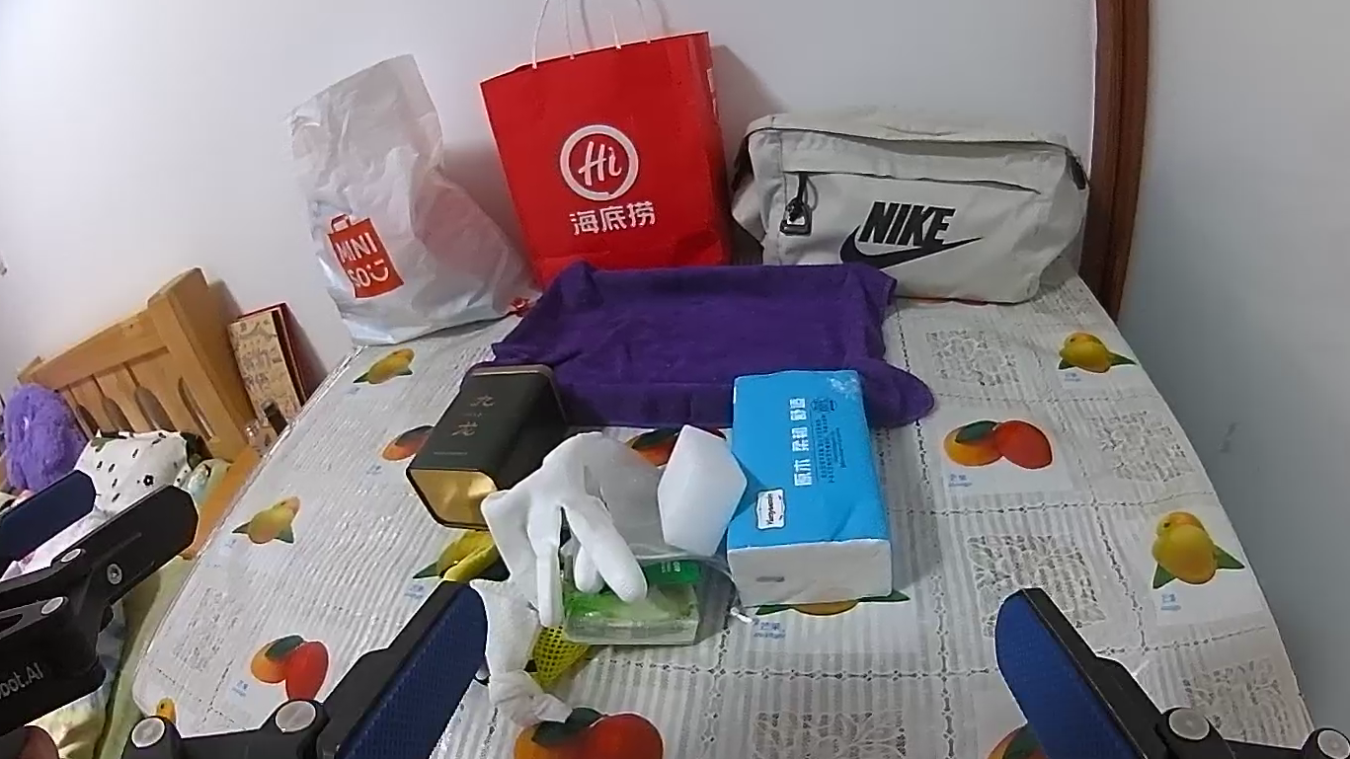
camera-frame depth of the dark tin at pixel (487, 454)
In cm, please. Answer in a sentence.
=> From the viewpoint of this photo, the dark tin at pixel (487, 454) is 38.4cm away.
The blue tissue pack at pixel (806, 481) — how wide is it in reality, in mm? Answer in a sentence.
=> The estimated width of the blue tissue pack at pixel (806, 481) is 78mm.
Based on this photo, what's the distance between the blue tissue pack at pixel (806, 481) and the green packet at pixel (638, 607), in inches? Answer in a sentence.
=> The actual distance between the blue tissue pack at pixel (806, 481) and the green packet at pixel (638, 607) is close to 4.5in.
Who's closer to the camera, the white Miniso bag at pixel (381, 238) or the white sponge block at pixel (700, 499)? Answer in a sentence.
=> Checking the white Miniso bag at pixel (381, 238) against the white sponge block at pixel (700, 499), the one with less depth is the white sponge block.
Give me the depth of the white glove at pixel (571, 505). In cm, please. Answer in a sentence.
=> The camera is separated from the white glove at pixel (571, 505) by 31.7cm.
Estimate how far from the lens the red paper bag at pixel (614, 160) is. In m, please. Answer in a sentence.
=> The red paper bag at pixel (614, 160) has a depth from the camera of 0.582m.
